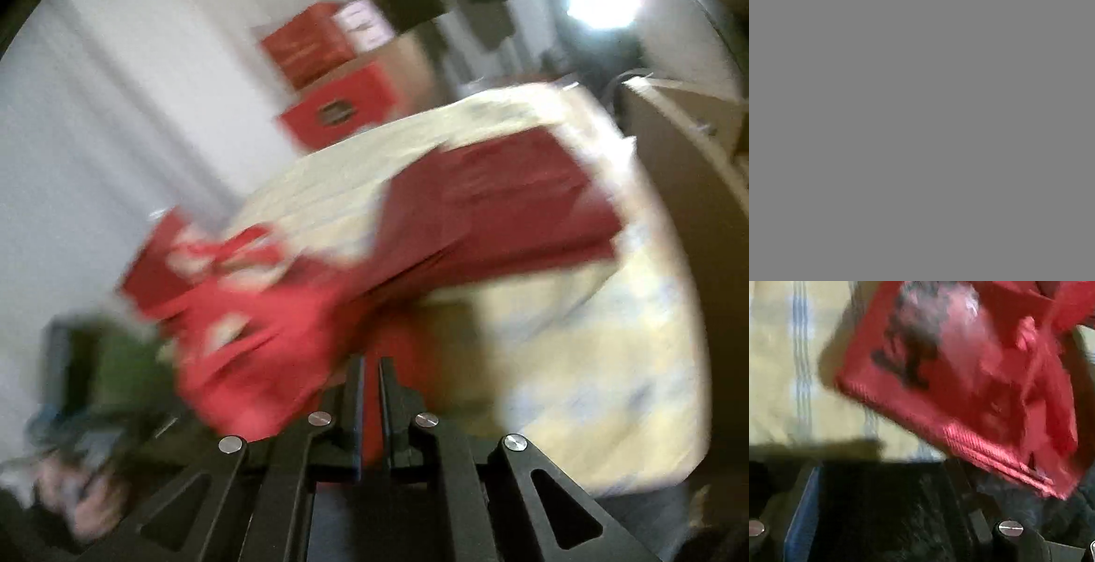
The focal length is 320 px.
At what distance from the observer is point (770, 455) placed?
122 mm

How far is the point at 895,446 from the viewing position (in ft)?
0.477

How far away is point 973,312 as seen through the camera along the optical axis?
0.182 m

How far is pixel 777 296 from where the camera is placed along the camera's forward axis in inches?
4.94

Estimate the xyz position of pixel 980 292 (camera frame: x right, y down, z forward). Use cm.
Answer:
(3.8, -8.0, 19.0)

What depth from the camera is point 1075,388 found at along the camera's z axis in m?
0.222

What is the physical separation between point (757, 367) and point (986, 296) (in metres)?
0.143

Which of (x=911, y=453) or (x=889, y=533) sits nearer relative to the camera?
(x=911, y=453)

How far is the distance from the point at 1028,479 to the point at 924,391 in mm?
84

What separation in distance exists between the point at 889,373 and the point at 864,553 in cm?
10.2

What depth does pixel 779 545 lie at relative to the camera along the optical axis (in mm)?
72

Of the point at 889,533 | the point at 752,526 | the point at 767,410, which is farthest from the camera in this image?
the point at 889,533

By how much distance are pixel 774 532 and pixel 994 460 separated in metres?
0.121

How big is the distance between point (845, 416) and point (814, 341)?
36 mm

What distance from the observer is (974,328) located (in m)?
0.179

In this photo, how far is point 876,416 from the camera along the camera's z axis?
0.142 m

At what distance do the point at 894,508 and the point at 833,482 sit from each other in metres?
0.040

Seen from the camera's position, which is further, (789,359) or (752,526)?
(789,359)

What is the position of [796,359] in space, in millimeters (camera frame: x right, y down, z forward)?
(-53, -26, 128)

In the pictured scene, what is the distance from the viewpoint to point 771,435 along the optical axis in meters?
0.120

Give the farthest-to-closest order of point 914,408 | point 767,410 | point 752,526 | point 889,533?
point 889,533
point 914,408
point 767,410
point 752,526

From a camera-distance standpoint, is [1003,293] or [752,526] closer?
[752,526]

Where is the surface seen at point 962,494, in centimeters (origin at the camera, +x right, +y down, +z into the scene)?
(1.3, 2.3, 9.8)
